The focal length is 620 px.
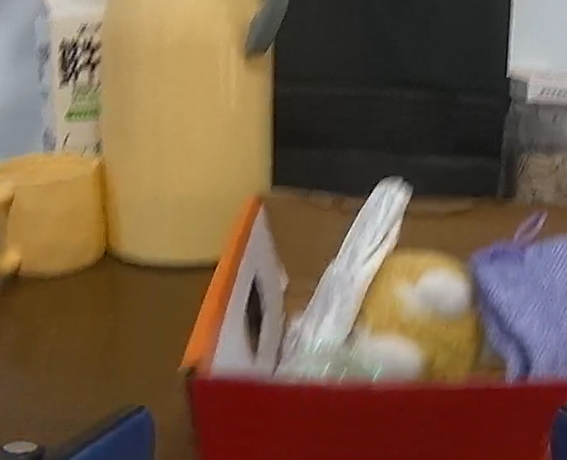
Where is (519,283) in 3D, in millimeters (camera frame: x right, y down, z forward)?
(93, 21, 234)

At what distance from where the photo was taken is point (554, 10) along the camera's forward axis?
0.633m

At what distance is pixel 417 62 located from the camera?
560mm

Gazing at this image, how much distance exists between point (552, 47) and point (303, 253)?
1.439 feet

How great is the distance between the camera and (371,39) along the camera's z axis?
1.838 ft

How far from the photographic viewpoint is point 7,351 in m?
0.343

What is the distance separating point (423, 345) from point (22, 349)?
239mm

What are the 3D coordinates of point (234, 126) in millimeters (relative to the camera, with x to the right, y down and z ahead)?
(-37, -76, 455)

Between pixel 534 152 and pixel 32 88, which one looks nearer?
pixel 534 152

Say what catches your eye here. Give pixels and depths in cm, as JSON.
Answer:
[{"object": "red cardboard box", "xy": [525, 450], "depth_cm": 18.9}, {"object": "white plastic bag", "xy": [358, 267], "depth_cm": 25.4}, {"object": "black paper bag", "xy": [392, 33], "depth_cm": 55.7}, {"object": "purple knitted cloth", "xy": [542, 283], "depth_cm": 23.3}, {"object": "yellow jug", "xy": [188, 67], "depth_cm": 43.1}, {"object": "yellow mug", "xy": [42, 217], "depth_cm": 43.8}]

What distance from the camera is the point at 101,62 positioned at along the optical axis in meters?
0.455

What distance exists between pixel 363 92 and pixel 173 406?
14.72 inches

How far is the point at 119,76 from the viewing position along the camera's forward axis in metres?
0.442

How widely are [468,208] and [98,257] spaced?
0.282 m

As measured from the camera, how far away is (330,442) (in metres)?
0.191

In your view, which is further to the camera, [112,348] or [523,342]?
[112,348]

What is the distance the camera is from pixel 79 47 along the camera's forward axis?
0.507 m

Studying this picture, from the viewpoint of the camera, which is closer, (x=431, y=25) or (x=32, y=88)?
(x=431, y=25)
